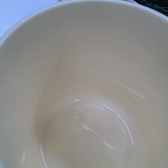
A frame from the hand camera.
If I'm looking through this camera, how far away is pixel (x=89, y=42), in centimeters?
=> Approx. 10.2 centimeters.
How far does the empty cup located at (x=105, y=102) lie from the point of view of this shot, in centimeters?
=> Approx. 13.2 centimeters.
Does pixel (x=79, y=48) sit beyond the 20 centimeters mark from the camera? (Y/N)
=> N.
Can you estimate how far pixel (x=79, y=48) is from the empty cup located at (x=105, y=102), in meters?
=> Approx. 0.045 meters.
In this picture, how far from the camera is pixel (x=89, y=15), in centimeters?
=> Approx. 9.1 centimeters.
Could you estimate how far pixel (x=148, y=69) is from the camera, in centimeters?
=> Approx. 10.0 centimeters.
